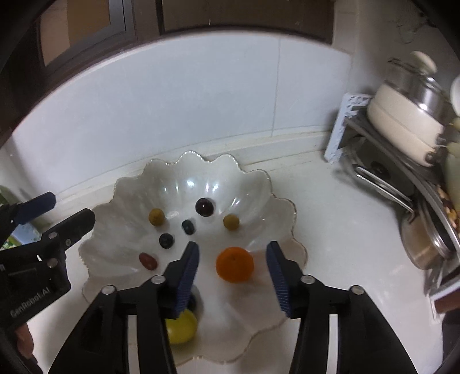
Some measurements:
**How wide does the hand have to open to take the orange? I need it in cm. Format: JSON**
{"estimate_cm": 4.6}

**Distance of the white counter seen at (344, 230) from the lens? I need it in cm. Format: JSON**
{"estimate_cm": 25.2}

**closest to cam between the white scalloped bowl and the orange? Format: JSON**
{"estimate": "orange"}

